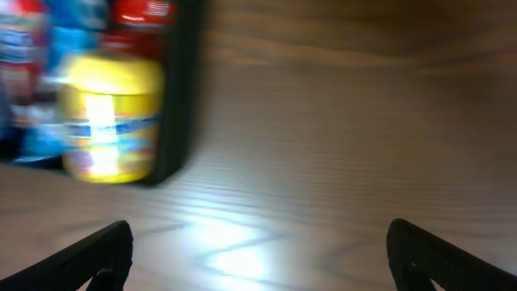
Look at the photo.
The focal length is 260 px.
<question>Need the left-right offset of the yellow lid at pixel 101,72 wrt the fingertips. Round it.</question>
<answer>Just about 11 centimetres left.</answer>
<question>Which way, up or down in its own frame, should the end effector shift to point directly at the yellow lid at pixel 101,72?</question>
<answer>It's up in the gripper's frame.</answer>
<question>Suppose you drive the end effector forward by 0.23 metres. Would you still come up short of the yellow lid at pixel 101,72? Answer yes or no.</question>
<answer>no</answer>
